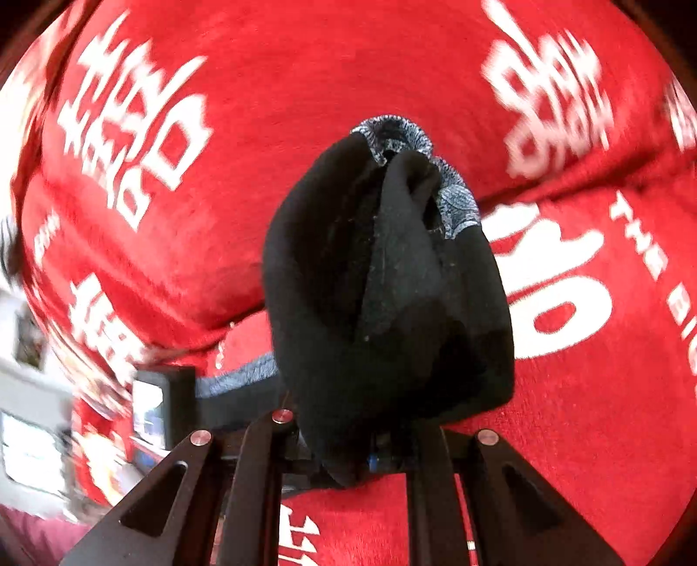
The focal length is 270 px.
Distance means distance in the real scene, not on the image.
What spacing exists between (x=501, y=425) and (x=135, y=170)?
0.435 metres

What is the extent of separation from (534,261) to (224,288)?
0.353 meters

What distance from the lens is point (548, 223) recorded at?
0.675 ft

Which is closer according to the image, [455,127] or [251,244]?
[455,127]

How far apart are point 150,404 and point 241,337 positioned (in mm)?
249

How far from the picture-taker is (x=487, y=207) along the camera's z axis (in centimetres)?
25.1

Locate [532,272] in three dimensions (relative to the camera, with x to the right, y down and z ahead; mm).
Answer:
(175, -22, 199)

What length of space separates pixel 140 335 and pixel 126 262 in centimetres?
16.5

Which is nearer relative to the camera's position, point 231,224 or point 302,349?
point 302,349

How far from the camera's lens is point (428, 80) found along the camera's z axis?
0.146 meters

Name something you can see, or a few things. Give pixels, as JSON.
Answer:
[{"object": "pants", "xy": [384, 296]}, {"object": "grey band", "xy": [453, 205]}]

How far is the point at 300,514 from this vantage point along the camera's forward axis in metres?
0.207

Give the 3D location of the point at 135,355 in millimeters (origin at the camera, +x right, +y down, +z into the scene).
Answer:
(-467, 134, 465)

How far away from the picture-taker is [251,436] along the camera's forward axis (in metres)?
0.072

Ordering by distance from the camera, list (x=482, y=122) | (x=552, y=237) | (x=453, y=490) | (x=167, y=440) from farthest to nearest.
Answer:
1. (x=552, y=237)
2. (x=482, y=122)
3. (x=167, y=440)
4. (x=453, y=490)

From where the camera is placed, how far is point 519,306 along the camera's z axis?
0.195 metres

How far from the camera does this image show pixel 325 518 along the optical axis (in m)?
0.194

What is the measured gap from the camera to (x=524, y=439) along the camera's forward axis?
145 millimetres
